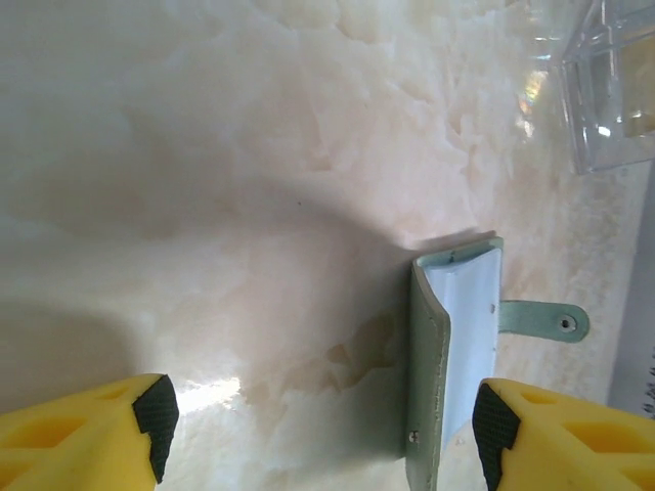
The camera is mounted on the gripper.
Q1. How far off is point (387,126) from whoever took this picture?
a. 10 centimetres
b. 15 centimetres
A1. b

Q2. What's the camera's distance to point (260,323)?
a. 7 centimetres
b. 12 centimetres
c. 4 centimetres
A2. b

Q3. Point (158,139) is how far from the camera?
a. 9 centimetres
b. 6 centimetres
c. 15 centimetres
A3. a

